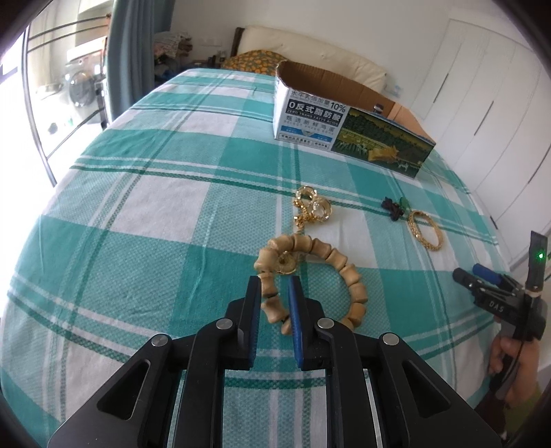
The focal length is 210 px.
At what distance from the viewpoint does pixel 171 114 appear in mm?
279

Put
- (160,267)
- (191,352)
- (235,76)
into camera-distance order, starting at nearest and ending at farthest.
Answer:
(191,352) < (160,267) < (235,76)

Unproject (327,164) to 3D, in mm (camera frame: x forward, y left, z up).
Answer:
(275, -73, 87)

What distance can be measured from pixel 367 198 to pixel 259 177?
13.7cm

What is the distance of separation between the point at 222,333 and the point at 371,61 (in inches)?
109.27

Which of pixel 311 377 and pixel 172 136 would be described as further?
pixel 172 136

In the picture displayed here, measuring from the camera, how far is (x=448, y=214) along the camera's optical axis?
0.30 meters

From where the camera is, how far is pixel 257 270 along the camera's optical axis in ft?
0.47

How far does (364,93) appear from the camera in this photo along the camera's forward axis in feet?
1.24

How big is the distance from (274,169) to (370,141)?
16.3 cm

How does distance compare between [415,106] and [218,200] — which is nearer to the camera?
[218,200]

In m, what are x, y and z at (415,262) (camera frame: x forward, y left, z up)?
(0.201, -0.161, -0.039)

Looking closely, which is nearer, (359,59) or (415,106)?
(359,59)

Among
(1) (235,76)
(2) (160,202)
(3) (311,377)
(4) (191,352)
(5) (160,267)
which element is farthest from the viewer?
(1) (235,76)

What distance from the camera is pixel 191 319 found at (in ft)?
0.40

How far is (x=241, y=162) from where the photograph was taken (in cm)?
23.3

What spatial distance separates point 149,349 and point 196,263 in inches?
3.70

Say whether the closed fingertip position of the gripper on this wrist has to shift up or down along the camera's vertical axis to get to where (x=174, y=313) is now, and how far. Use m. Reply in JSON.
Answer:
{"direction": "down", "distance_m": 0.021}

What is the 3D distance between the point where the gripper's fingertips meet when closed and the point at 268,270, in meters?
0.01

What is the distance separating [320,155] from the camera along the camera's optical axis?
0.29 meters

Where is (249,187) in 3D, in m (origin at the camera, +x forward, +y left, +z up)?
(0.210, 0.024, 0.040)

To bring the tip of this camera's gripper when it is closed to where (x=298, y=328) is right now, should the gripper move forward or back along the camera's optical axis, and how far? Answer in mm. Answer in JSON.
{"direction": "back", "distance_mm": 54}

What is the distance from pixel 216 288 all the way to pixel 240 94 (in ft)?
1.33

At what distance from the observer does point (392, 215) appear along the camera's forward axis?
23.3cm

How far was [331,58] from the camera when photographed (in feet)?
5.39

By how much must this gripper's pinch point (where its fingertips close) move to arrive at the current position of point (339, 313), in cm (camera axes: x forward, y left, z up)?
(1.8, -5.0, -3.0)

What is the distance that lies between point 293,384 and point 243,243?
0.11 m
